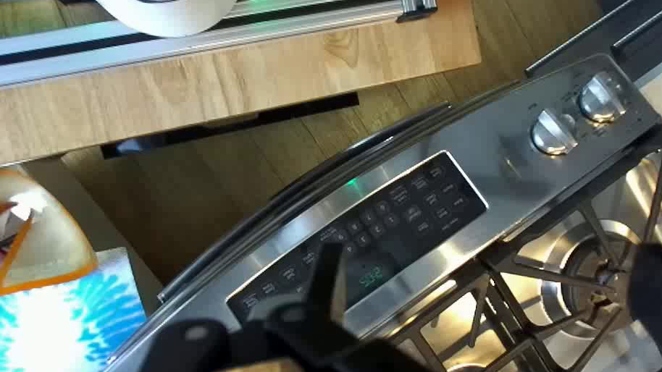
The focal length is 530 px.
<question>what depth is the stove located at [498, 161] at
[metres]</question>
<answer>~0.602m</answer>
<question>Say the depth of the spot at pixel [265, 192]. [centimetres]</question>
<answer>~153.0cm</answer>
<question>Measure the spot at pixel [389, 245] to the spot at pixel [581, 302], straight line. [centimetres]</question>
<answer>~24.7cm</answer>
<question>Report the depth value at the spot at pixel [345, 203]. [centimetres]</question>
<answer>~59.8cm</answer>
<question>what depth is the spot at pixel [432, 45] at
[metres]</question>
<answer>~0.599m</answer>
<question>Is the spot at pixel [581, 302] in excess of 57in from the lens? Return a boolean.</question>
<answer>false</answer>
